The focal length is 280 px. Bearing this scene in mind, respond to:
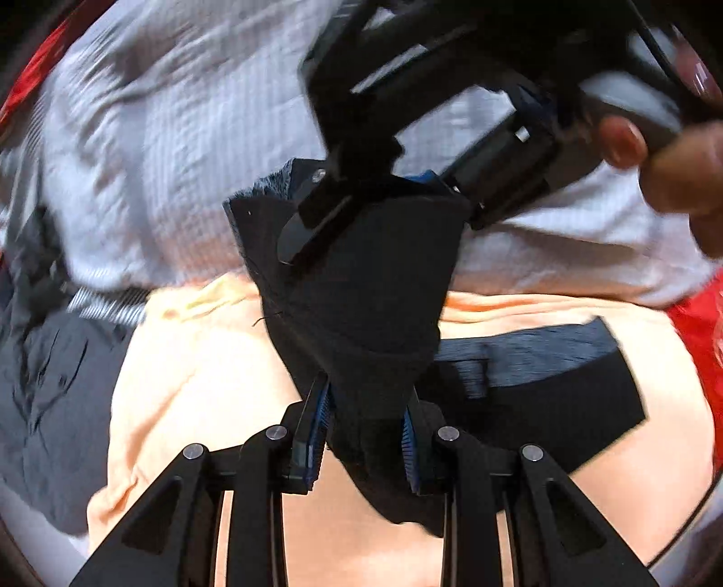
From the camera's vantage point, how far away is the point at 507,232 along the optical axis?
28.8 cm

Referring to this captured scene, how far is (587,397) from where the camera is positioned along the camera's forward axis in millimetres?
233

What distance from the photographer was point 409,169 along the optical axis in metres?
0.253

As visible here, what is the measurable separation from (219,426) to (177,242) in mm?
228

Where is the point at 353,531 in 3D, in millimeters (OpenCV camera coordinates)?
(-9, 205, 194)

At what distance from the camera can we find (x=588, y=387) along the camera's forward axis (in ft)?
0.781

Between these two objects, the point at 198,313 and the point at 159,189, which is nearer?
the point at 159,189

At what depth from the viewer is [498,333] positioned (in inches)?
13.07

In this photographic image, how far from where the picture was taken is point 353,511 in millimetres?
205

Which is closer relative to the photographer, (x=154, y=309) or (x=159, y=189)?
(x=159, y=189)

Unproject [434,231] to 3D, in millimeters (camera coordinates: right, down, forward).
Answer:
(21, -22, 78)

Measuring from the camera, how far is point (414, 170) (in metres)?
0.254

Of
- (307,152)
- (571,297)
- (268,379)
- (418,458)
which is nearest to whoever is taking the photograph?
(418,458)

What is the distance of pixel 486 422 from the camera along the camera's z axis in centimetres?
24.0

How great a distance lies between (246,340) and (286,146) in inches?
8.53

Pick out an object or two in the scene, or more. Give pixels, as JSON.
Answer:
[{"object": "black pants", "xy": [361, 289]}]

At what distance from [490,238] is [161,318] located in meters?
0.442

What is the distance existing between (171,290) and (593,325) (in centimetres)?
58.2
